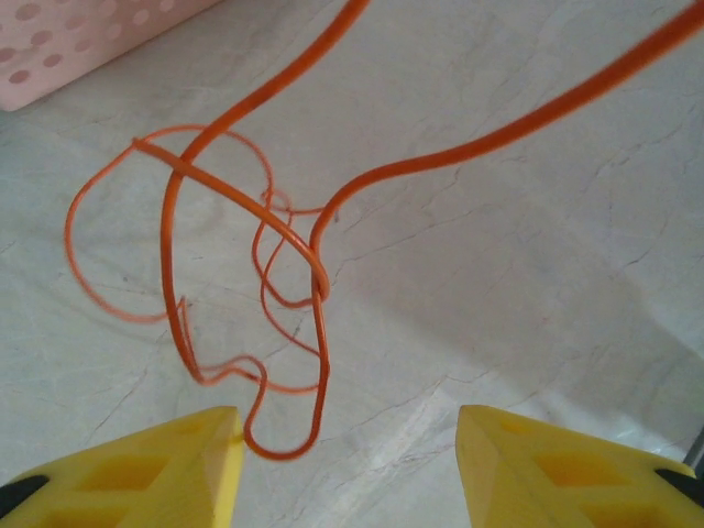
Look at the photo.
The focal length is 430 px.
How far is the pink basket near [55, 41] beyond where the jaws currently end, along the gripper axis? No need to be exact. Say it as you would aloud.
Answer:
One hundred twenty-eight millimetres.
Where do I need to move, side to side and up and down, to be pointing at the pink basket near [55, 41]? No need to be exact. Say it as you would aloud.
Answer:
Left by one hundred eighteen millimetres / up by seventy-eight millimetres.
